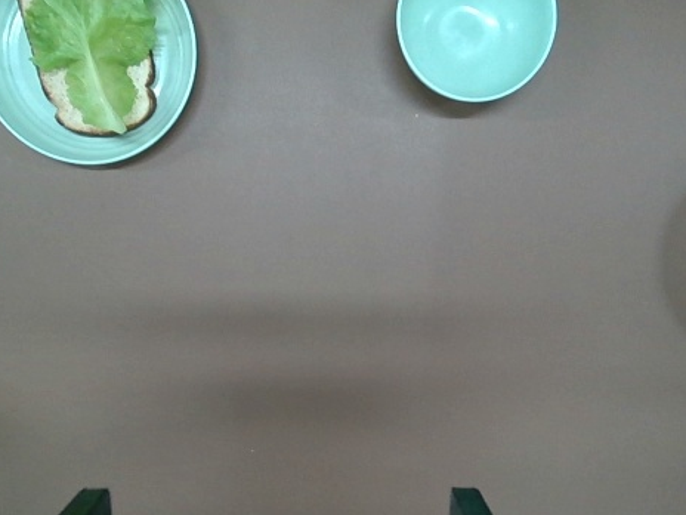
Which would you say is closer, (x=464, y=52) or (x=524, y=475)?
(x=464, y=52)

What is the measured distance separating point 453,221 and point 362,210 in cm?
8.8

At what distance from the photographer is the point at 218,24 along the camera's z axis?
0.53 metres

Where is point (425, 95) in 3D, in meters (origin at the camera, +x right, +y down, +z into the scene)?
(0.076, -0.151, 0.548)

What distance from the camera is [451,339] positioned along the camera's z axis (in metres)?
0.57

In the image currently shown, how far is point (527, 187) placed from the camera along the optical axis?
56.1cm

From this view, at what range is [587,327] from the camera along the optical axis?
0.58 meters

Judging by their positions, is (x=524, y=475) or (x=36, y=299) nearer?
(x=36, y=299)

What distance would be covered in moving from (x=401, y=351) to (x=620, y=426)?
0.794ft

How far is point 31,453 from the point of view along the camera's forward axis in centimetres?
56.3

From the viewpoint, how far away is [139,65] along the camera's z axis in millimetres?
519

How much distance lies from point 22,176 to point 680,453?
71.7cm

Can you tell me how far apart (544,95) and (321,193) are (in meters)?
0.23

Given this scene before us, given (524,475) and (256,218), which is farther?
(524,475)

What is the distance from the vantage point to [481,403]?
0.58 m

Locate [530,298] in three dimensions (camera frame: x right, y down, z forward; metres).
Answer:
(0.184, 0.041, 0.572)

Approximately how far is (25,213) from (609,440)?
2.059 feet

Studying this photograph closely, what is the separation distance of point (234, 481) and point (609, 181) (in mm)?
478

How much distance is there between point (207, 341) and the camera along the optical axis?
56.0cm

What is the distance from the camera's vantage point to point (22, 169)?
21.06 inches

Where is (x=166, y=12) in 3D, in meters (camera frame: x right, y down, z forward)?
(-0.159, -0.220, 0.518)
